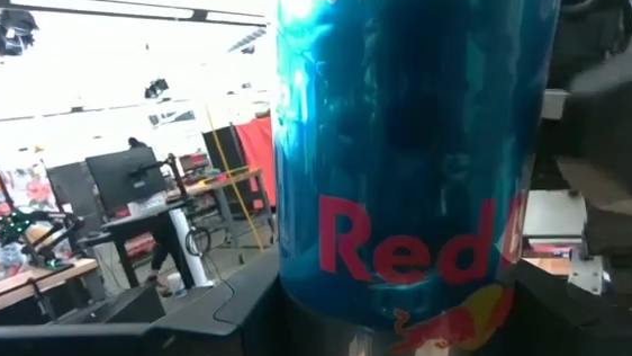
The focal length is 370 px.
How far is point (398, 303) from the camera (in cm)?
6.7
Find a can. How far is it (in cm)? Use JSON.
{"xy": [413, 59], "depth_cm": 5.8}
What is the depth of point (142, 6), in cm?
247.2
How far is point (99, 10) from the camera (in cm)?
231.4
